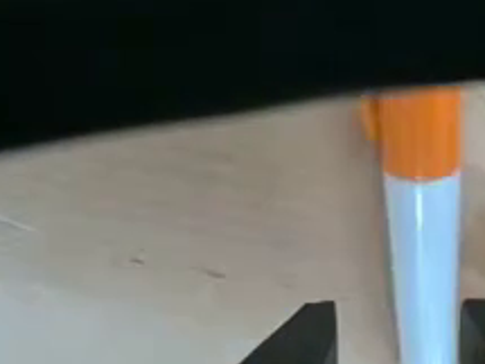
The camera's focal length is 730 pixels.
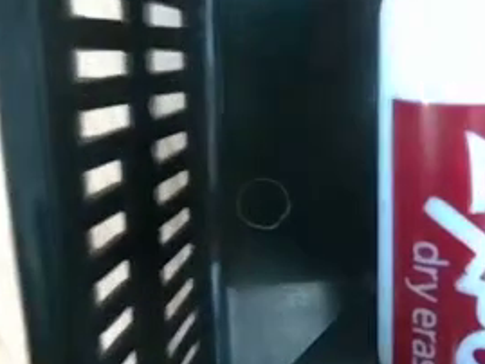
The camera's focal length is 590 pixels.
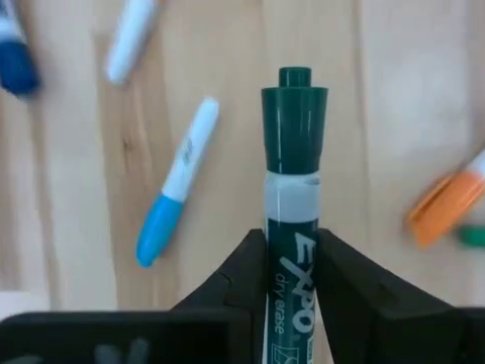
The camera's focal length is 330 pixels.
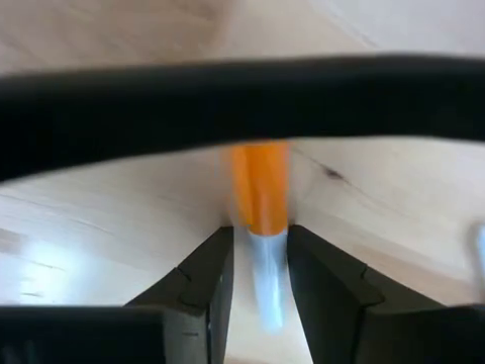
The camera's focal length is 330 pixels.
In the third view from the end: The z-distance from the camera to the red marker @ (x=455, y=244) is 63 mm.
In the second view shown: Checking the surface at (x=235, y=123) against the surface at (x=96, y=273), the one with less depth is the surface at (x=96, y=273).
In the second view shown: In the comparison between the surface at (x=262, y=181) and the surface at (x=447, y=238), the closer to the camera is the surface at (x=447, y=238).
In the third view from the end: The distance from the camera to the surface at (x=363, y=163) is 117 mm.
